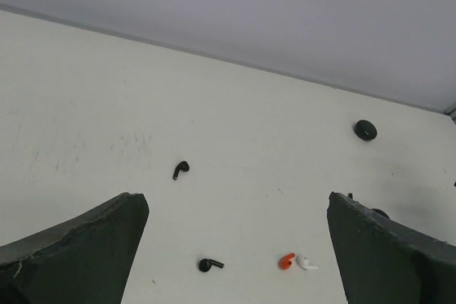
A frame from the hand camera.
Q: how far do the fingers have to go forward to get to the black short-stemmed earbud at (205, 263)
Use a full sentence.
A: In the pointing direction, the distance still to close between the jaws and the black short-stemmed earbud at (205, 263) is 0.070 metres.
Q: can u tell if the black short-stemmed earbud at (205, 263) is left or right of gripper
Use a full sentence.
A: To reach the black short-stemmed earbud at (205, 263), the hand has to go left.
